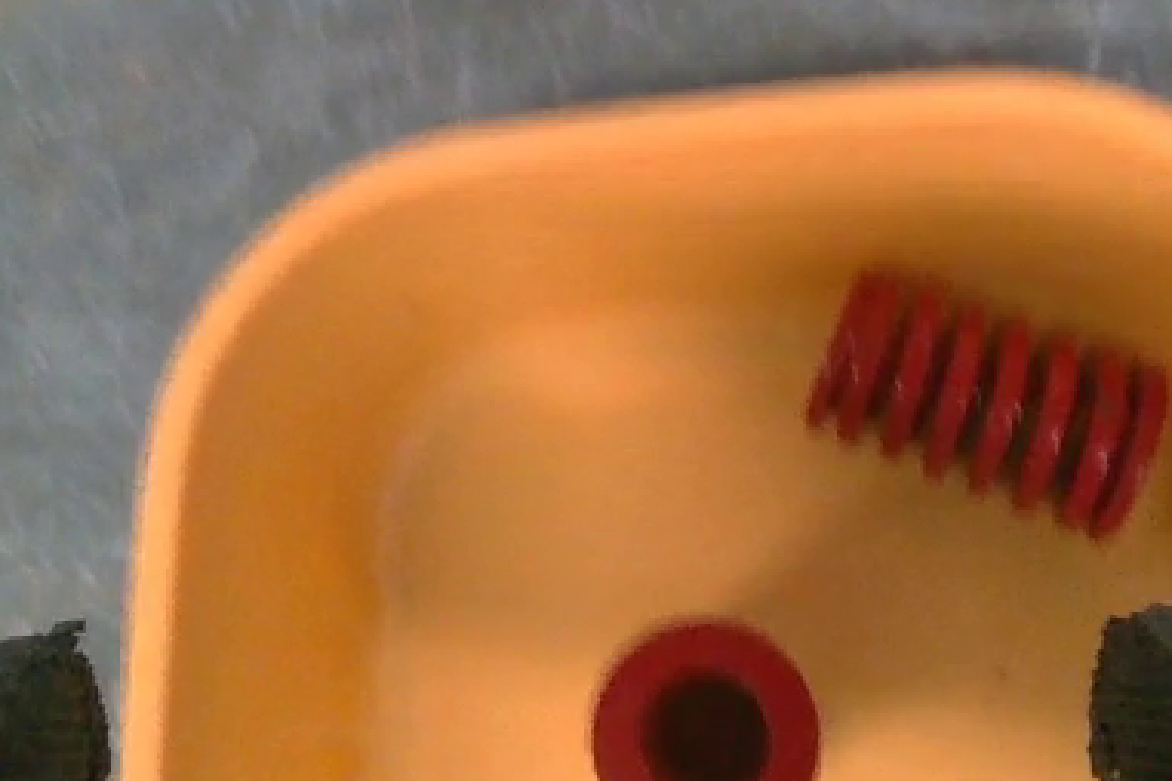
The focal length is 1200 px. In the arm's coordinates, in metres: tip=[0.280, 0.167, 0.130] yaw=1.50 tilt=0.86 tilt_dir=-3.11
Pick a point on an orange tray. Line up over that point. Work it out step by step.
Orange tray: pixel (478, 425)
Going straight down, the gripper lands at: (652, 722)
Offset right in the image ≈ -0.030 m
Offset up in the image ≈ 0.051 m
Image right, in the arm's axes = (cos(yaw), sin(yaw)) = (cos(1.50), sin(1.50)) = (0.071, 0.997)
Image up, in the arm's axes = (-sin(yaw), cos(yaw)) = (-0.997, 0.071)
Move = offset right × image right + offset up × image up = -0.030 × (0.071, 0.997) + 0.051 × (-0.997, 0.071) = (-0.053, -0.026) m
New position = tip + move = (0.280, 0.167) + (-0.053, -0.026) = (0.227, 0.141) m
Distance to move = √((-0.053)² + (-0.026)²) = 0.059 m
Lined up before the move (within 0.02 m)? 0.059 ≥ 0.02, so no
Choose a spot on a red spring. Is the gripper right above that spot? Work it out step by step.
Red spring: pixel (1059, 419)
Going straight down, the gripper lands at: (652, 722)
Offset right in the image ≈ 0.065 m
Offset up in the image ≈ 0.043 m
Image right, in the arm's axes = (cos(yaw), sin(yaw)) = (cos(1.50), sin(1.50)) = (0.071, 0.997)
Image up, in the arm's axes = (-sin(yaw), cos(yaw)) = (-0.997, 0.071)
Move = offset right × image right + offset up × image up = 0.065 × (0.071, 0.997) + 0.043 × (-0.997, 0.071) = (-0.038, 0.068) m
New position = tip + move = (0.280, 0.167) + (-0.038, 0.068) = (0.242, 0.235) m
Distance to move = √((-0.038)² + 0.068²) = 0.078 m
Lined up (within 0.02 m)? 0.078 ≥ 0.02, so no
